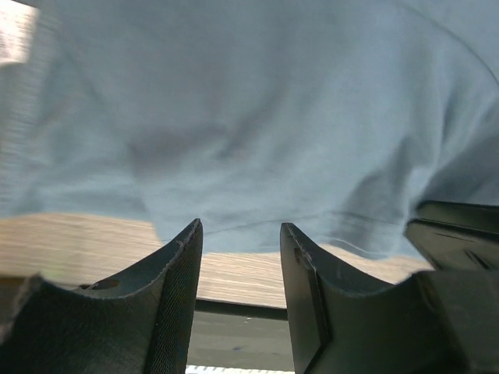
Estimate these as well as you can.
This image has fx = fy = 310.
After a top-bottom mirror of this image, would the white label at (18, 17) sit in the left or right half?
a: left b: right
a
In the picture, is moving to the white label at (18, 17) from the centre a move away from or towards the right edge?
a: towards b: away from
b
